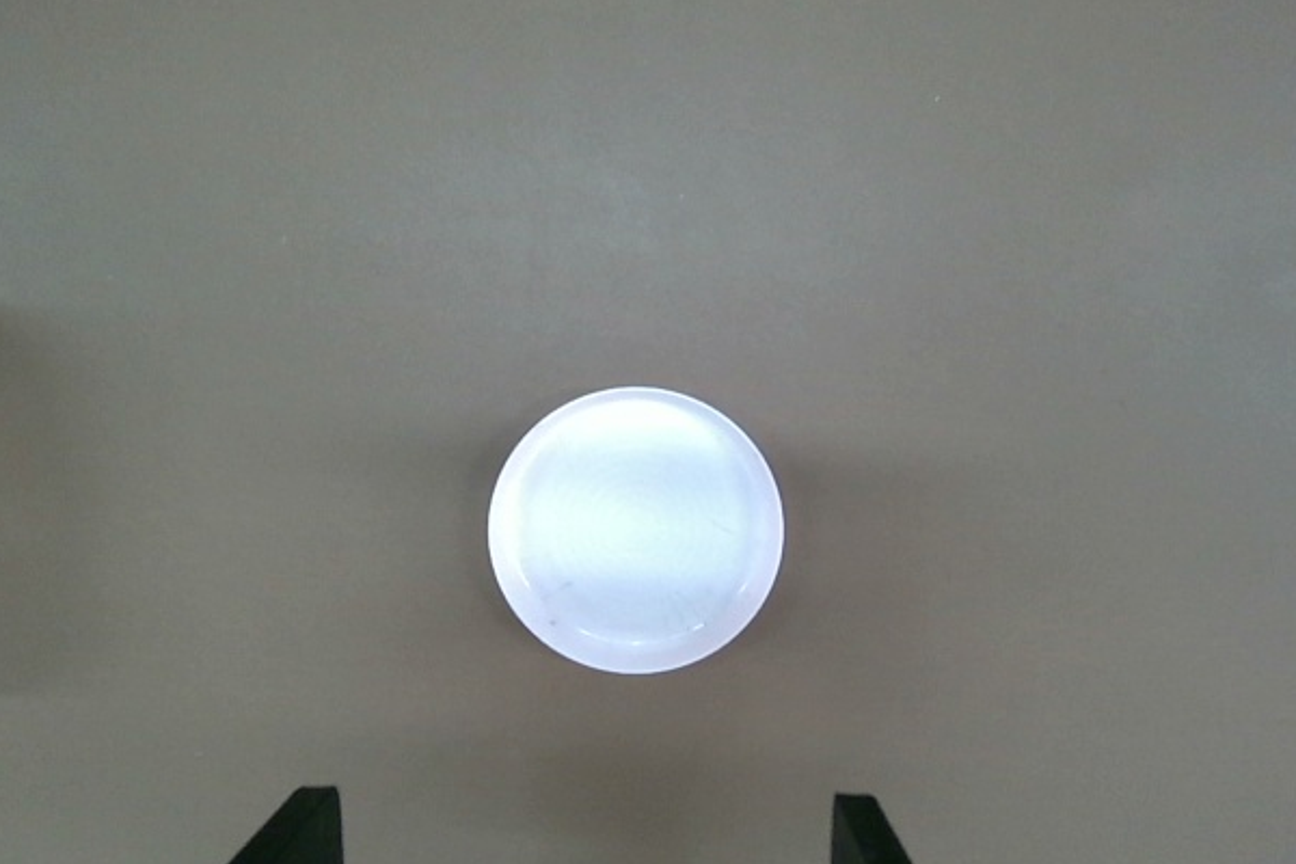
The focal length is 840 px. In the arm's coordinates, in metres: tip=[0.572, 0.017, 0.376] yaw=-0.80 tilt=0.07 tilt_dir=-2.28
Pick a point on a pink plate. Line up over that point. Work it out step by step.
Pink plate: pixel (638, 530)
Spot straight below the gripper: (622, 491)
Offset right in the picture: about 0.010 m
Offset up in the picture: about -0.025 m
Picture right, in the arm's axes = (cos(yaw), sin(yaw)) = (cos(-0.80), sin(-0.80)) = (0.697, -0.717)
Picture up, in the arm's axes = (-sin(yaw), cos(yaw)) = (0.717, 0.697)
Move = offset right * picture right + offset up * picture up = 0.010 * (0.697, -0.717) + (-0.025) * (0.717, 0.697) = (-0.011, -0.025) m
Target = tip + move = (0.572, 0.017) + (-0.011, -0.025) = (0.561, -0.008) m
Length of the move = sqrt((-0.011)^2 + (-0.025)^2) = 0.027 m
Lined up before the move (within 0.02 m)? 0.027 >= 0.02, so no
